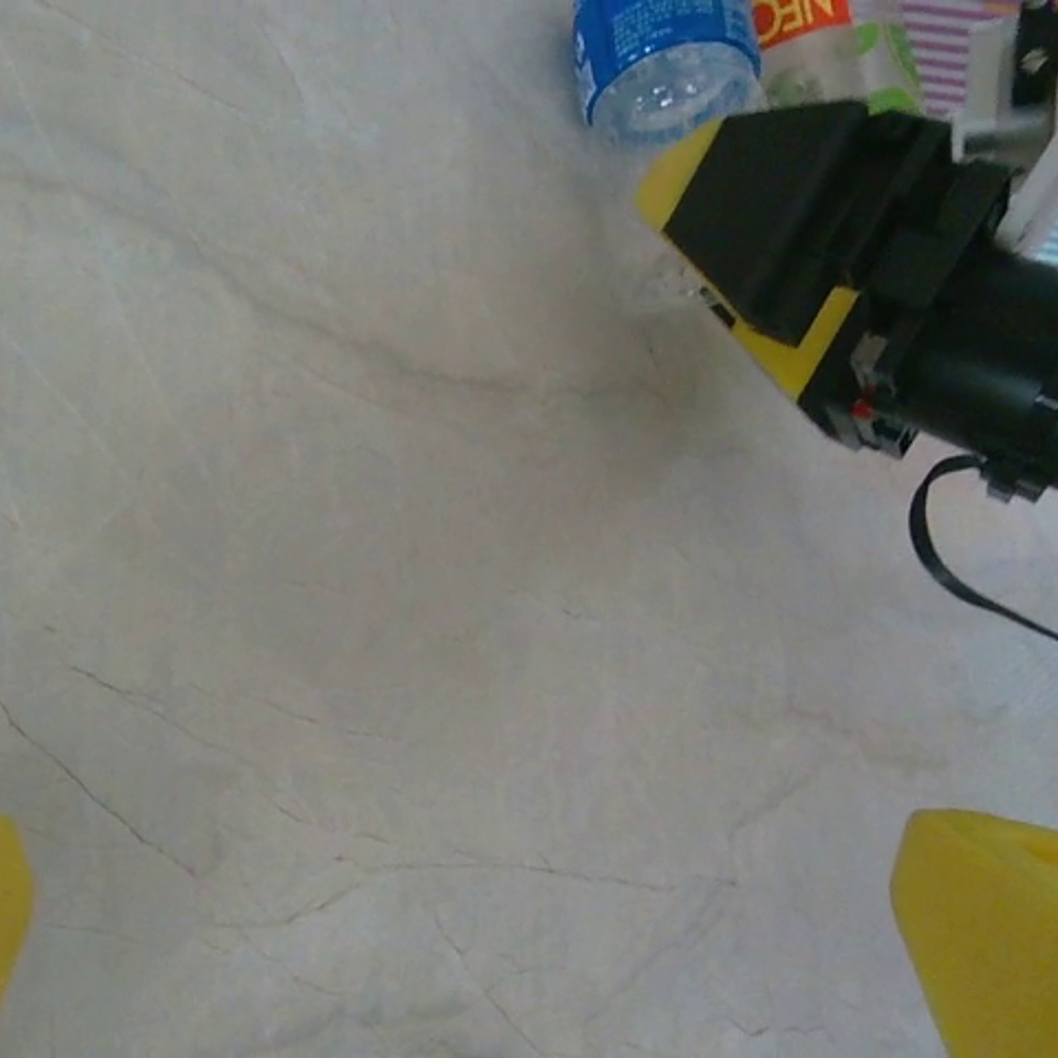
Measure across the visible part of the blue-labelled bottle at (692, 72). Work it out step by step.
True size ≈ 6.6 cm
Opposite edges: (574, 72), (761, 72)
Size in the image = 761 - 574 = 187 px
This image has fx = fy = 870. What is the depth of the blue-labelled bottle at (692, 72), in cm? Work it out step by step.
Distance = focal length · true size / size in the image = 870 · 6.6 / 187 = 30.7 cm
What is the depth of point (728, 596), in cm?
34.5
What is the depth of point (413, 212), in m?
0.269
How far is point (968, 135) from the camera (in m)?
0.253
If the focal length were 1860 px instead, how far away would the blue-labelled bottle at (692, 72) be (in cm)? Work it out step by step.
Distance = focal length · true size / size in the image = 1860 · 6.6 / 187 = 65.6 cm
